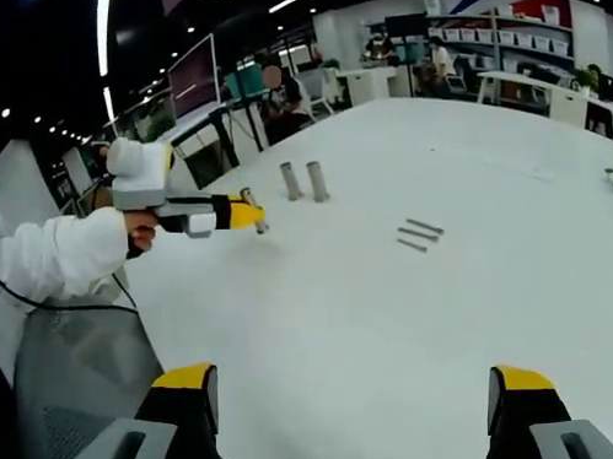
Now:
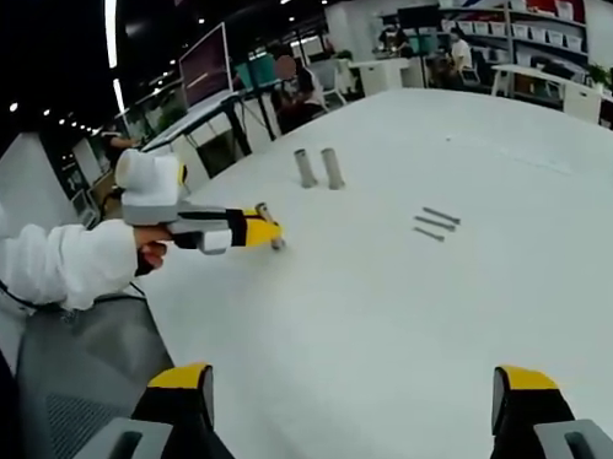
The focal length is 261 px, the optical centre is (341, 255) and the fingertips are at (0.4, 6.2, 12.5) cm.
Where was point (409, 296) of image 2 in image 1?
[394, 306]
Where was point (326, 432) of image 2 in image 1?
[317, 437]
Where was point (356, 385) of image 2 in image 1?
[345, 392]
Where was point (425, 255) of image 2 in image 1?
[410, 266]
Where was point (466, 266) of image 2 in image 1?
[450, 276]
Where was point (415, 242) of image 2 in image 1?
[400, 253]
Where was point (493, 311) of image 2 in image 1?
[479, 317]
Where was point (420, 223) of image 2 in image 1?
[404, 235]
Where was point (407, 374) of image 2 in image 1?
[396, 381]
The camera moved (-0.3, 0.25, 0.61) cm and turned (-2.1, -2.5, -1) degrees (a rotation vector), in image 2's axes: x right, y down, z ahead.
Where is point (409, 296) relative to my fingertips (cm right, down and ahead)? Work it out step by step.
In image 1: (394, 306)
Lens distortion: small
Corrected for the turn = (394, 306) rotated by (2.1, 2.5, 1) degrees = (405, 298)
Shift in x = 405 - 409 = -4 px, too small to triangulate
Estimated depth ≈ 23.1 cm
Right of the camera ≈ 6.3 cm
Down from the camera ≈ 3.7 cm
Offset = (right, down, depth) - fingertips = (6.3, 3.7, 23.1) - (0.4, 6.2, 12.5) = (5.9, -2.5, 10.6) cm
Between the fingers? no
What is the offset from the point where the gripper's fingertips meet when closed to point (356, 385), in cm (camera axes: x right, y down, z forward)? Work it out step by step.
In image 1: (345, 392)
Lens distortion: too large to triangulate
Estimated depth ≈ 18.2 cm
Right of the camera ≈ 1.2 cm
Down from the camera ≈ 10.0 cm
Offset = (right, down, depth) - fingertips = (1.2, 10.0, 18.2) - (0.4, 6.2, 12.5) = (0.8, 3.8, 5.7) cm
Between the fingers? no
